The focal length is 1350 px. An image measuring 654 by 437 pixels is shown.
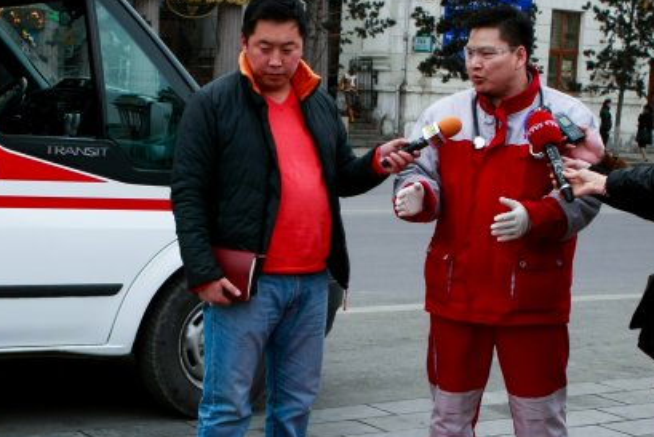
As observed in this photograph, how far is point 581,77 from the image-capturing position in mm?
45694

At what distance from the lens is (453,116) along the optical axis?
532 centimetres

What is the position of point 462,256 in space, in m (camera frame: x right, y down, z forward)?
(0.50, 0.15, 5.16)

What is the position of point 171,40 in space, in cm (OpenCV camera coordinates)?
(-450, -513, 3947)

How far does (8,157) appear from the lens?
6.58 metres

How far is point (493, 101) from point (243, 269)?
1.12m

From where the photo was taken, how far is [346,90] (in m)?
41.0

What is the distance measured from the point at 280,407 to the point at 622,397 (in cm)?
379

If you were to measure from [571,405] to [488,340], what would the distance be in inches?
128

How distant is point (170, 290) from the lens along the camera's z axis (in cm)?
711

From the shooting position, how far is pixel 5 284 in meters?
6.57

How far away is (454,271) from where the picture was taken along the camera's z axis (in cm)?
519

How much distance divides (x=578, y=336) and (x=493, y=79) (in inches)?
238

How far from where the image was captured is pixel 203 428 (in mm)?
5315

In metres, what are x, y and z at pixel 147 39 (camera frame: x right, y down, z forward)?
(-0.94, -0.94, 7.12)

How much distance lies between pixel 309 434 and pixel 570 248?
253 centimetres

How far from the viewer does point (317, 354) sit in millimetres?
5504

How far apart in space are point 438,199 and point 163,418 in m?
2.69
